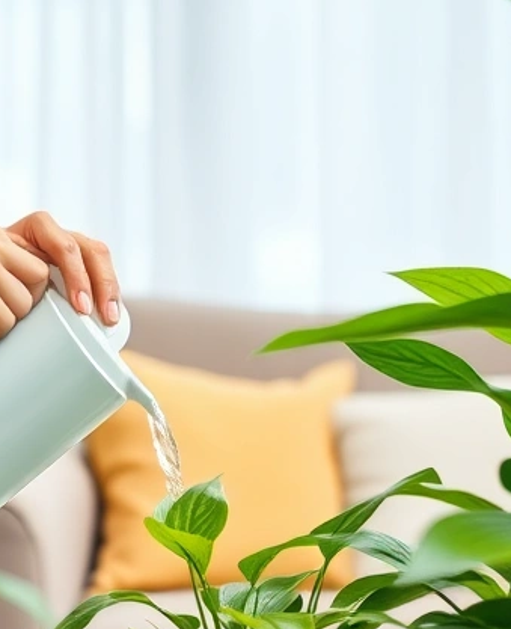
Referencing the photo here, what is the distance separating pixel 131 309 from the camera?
281 centimetres

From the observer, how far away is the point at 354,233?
11.4ft

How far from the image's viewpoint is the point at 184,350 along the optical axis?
2.82 metres

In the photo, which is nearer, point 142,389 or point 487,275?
point 487,275

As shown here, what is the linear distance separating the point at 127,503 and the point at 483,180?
131 centimetres

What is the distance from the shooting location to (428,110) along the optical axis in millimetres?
3477

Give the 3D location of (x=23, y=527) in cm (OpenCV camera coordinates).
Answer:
(-31, 29, 213)

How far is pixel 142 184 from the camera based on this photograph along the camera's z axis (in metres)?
3.50

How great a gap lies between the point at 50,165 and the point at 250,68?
1.60 ft

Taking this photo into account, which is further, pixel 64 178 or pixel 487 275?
pixel 64 178

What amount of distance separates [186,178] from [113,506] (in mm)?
1163

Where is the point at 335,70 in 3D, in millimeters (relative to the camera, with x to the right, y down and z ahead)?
(171, -527, 3476)

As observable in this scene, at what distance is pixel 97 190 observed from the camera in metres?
3.48

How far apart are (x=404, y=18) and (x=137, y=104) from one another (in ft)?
1.98

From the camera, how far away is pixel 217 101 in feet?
11.4

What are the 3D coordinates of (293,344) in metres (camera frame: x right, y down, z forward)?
(0.02, 0.01, 0.75)

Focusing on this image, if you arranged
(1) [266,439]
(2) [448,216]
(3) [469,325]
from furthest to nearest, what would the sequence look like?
1. (2) [448,216]
2. (1) [266,439]
3. (3) [469,325]

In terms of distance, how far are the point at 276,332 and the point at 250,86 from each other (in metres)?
0.87

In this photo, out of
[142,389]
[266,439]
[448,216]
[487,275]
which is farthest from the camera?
[448,216]

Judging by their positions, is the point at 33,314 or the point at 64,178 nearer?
the point at 33,314

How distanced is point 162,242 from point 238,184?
0.68 feet

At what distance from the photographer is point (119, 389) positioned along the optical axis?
1.13 meters

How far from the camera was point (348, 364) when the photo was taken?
9.21ft
